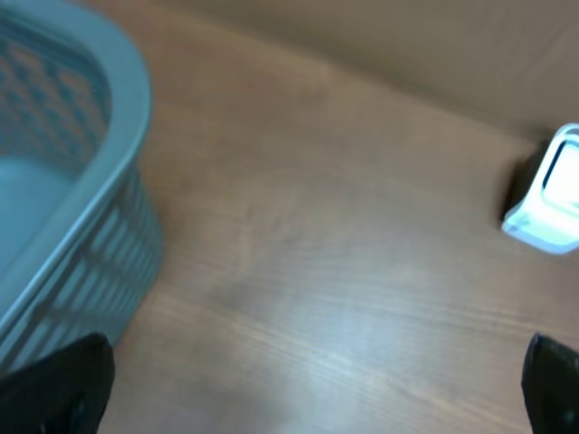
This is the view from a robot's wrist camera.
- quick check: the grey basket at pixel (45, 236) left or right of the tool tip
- left
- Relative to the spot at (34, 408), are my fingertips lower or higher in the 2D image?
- higher
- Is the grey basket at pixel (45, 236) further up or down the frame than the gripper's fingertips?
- up
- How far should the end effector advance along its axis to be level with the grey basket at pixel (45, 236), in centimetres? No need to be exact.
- 7 cm
